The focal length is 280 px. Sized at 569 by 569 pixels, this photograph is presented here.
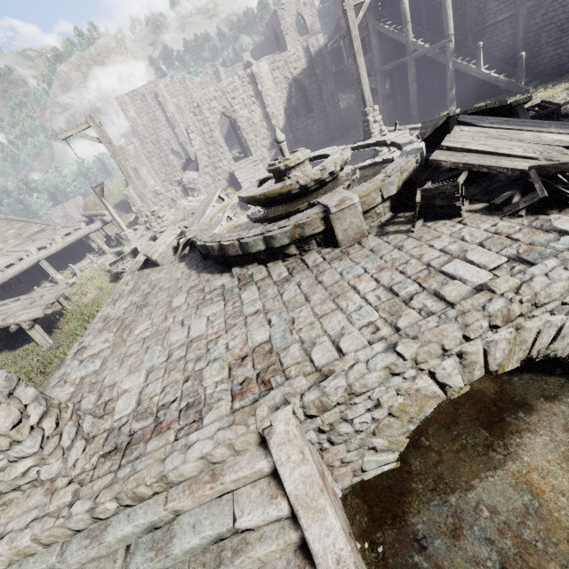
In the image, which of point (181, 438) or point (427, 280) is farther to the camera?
point (427, 280)

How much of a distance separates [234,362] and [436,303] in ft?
8.44

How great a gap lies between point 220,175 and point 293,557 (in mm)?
27052

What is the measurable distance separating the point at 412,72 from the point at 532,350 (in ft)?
70.2

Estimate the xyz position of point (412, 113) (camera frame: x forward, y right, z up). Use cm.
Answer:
(1944, 872, 1169)

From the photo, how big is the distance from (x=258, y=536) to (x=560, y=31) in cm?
2366

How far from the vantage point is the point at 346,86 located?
36.9m

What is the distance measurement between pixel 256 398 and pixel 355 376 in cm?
111

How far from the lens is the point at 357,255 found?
15.7 feet

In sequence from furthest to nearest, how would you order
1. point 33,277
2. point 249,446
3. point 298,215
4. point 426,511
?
point 33,277 → point 298,215 → point 426,511 → point 249,446

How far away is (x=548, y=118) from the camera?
5.85m

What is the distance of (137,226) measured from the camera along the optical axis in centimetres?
2539

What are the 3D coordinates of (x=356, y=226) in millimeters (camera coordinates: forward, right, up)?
(5133, 1291, 1051)

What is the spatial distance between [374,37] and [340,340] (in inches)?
922

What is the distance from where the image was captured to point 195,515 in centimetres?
269

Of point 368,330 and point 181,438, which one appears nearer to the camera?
point 181,438

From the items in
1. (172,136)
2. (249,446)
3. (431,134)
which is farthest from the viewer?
(172,136)

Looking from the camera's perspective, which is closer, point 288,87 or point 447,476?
point 447,476

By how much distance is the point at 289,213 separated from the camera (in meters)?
6.45

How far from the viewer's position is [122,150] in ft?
89.0

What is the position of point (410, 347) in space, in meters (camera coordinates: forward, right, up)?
(2.69, 1.19, -0.59)

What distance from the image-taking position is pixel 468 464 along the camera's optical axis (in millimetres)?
3184

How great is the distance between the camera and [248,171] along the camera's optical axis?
952 inches
